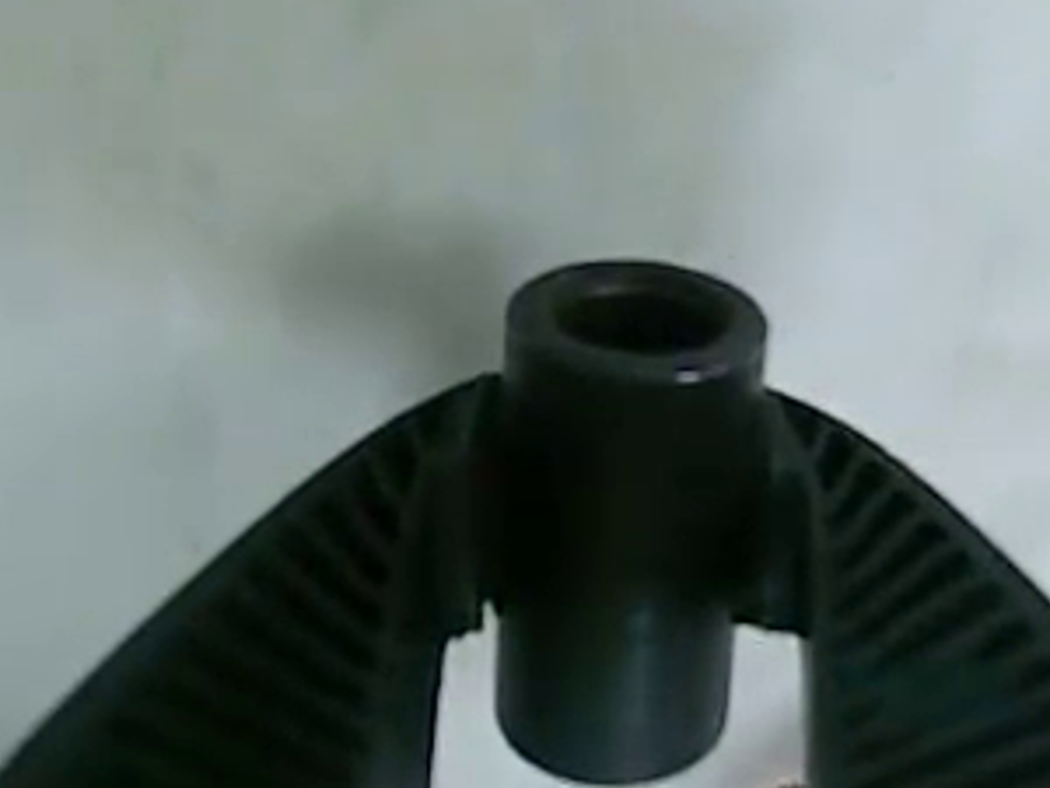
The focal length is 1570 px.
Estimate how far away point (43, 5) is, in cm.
13.2
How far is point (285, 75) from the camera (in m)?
0.135
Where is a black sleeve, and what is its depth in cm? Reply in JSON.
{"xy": [631, 579], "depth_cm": 11.9}
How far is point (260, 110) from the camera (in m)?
0.135
